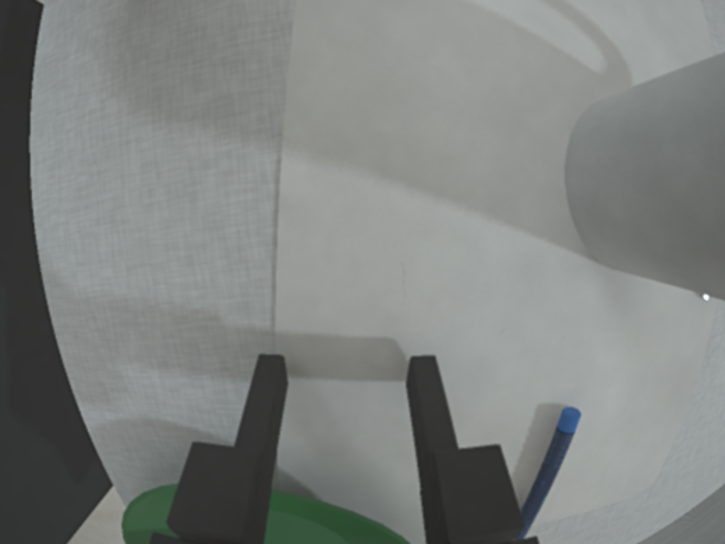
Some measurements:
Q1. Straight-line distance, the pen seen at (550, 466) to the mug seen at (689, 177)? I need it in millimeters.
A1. 149 millimeters

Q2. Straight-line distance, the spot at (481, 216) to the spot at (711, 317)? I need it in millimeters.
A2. 186 millimeters

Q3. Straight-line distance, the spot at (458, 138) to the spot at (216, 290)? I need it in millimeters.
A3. 114 millimeters

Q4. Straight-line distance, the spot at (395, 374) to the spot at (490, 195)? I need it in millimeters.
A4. 82 millimeters

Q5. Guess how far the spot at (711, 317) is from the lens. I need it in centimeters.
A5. 15.3 centimeters

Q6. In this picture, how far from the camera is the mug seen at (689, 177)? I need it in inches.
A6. 2.7 inches

